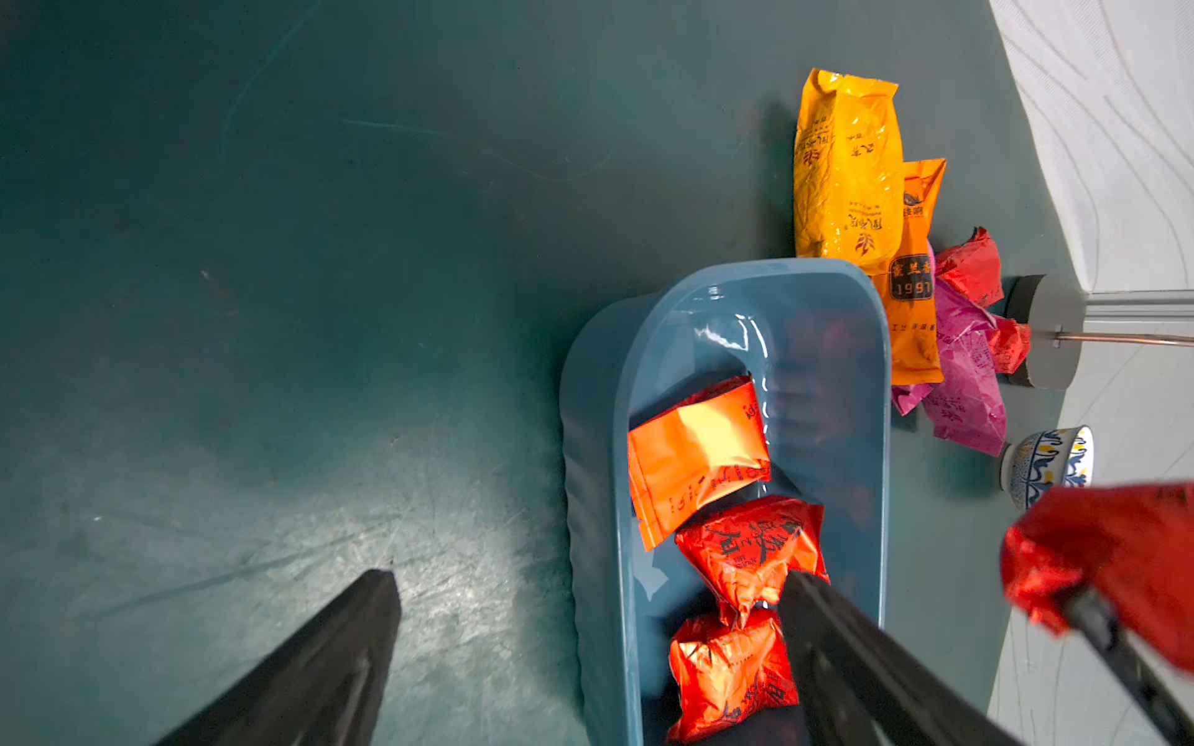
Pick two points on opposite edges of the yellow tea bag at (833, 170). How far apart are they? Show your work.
True size: about 6.1 cm
Opposite edges: (793, 169), (903, 173)
Size in pixels = sqrt((903 - 793)^2 + (173 - 169)^2) = 110 px
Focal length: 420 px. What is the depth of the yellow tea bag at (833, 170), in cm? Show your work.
Distance from the camera = focal length * true size / size in pixels = 420 * 6.1 / 110 = 23.3 cm
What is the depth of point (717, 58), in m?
0.22
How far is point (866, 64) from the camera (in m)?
0.28
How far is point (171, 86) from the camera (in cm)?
11.7
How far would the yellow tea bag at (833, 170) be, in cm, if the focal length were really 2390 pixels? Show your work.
Distance from the camera = focal length * true size / size in pixels = 2390 * 6.1 / 110 = 132.5 cm
